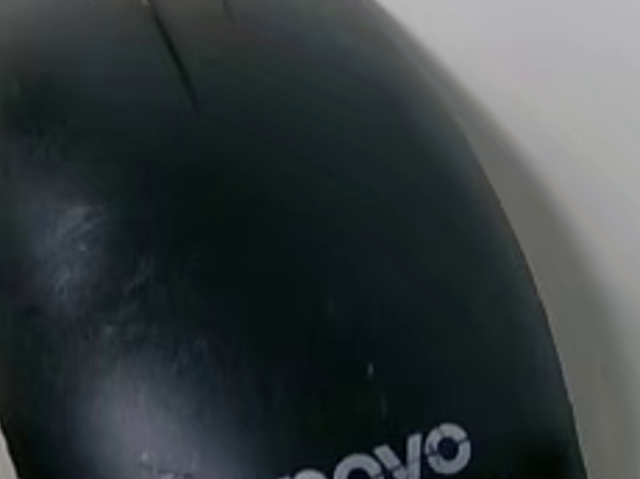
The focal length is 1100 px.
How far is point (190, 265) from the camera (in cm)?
10.4
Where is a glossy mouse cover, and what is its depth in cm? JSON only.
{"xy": [260, 321], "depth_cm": 10.0}
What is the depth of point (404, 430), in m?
0.096
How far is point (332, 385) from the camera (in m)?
0.097
